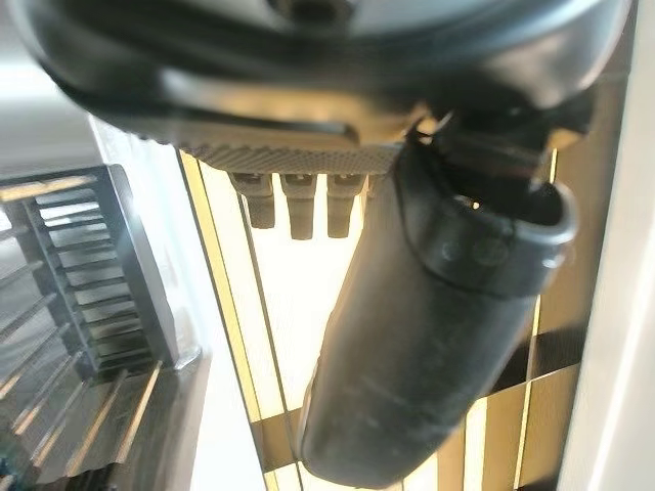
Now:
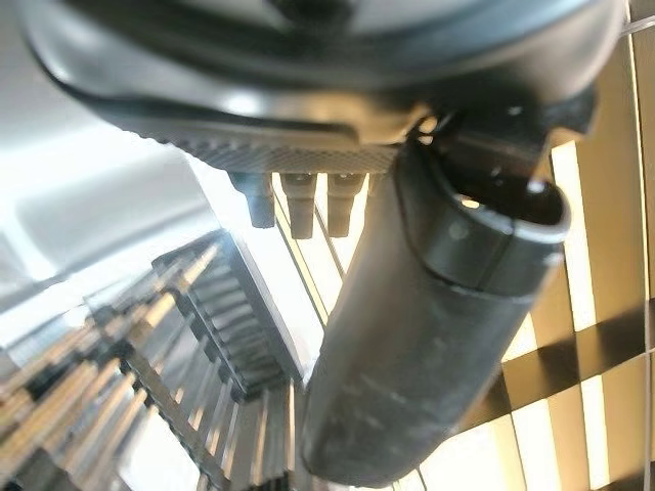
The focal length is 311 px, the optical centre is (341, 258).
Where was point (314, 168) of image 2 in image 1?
on the gripper
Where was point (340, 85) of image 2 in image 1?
on the gripper
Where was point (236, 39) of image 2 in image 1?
on the gripper
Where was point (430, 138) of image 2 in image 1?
on the gripper
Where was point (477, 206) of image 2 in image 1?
on the gripper
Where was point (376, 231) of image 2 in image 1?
on the gripper
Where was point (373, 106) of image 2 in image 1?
on the gripper
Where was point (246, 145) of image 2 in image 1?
on the gripper
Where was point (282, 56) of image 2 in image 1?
on the gripper
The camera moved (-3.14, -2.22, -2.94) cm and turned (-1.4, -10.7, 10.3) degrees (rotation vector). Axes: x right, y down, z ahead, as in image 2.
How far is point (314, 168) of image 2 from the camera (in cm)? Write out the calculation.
Same point in image 1: it moves with the camera, so can't triangulate
Depth by eye ≈ 8.1 cm
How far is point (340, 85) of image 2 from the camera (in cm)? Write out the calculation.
Same point in image 1: it moves with the camera, so can't triangulate
Depth by eye ≈ 4.7 cm
